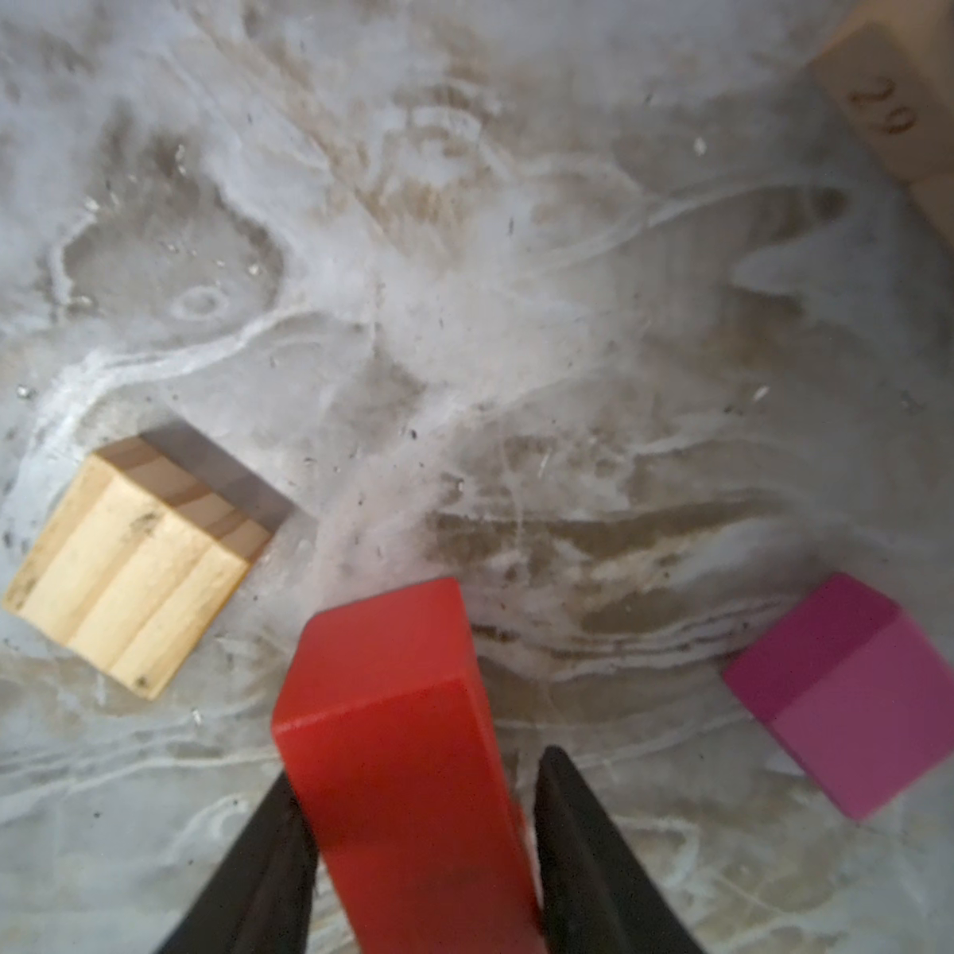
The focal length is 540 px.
[request] Which way, right or left in the camera's view, would the tan cube at (139,569) move if kicked on the side turned away from the red block at (395,744)?
[reply] right
[request] To decrease the gap between the red block at (395,744) and the tan cube at (139,569) by moving only the red block at (395,744), do I sweep it left or right in the image?
[reply] left
[request] Would a gripper nudging the magenta cube at (858,694) straight to the image's closest side edge push it left or right?
[reply] right
